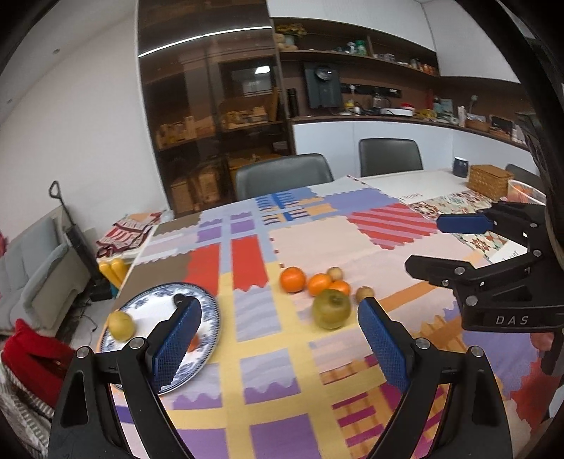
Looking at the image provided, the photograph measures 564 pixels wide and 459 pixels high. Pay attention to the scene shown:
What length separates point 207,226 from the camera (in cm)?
58.2

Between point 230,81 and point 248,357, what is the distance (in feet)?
4.677

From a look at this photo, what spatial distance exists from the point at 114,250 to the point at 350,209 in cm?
130.1

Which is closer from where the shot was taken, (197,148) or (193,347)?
(193,347)

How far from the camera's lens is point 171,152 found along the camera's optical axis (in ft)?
3.865

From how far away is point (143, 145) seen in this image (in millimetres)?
1278

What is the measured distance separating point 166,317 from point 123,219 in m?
1.499

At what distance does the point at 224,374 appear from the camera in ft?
0.705

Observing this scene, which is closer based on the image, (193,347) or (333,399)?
(333,399)

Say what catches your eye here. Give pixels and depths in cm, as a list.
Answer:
- green apple (331, 308): 23.5 cm
- yellow pear (121, 326): 24.0 cm
- blue-rimmed plate (212, 311): 29.1 cm

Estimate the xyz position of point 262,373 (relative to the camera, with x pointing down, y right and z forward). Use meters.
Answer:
(0.151, -0.020, 0.214)

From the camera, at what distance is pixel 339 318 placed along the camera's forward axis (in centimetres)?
23.2

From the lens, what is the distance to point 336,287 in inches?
11.10

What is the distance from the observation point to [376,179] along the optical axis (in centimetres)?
74.7

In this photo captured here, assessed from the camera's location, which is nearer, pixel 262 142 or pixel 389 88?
pixel 262 142

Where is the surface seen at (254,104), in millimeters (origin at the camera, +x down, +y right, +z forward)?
(-880, -162, 1208)

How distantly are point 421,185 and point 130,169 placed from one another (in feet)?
6.015

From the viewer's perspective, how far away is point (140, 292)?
0.361 m
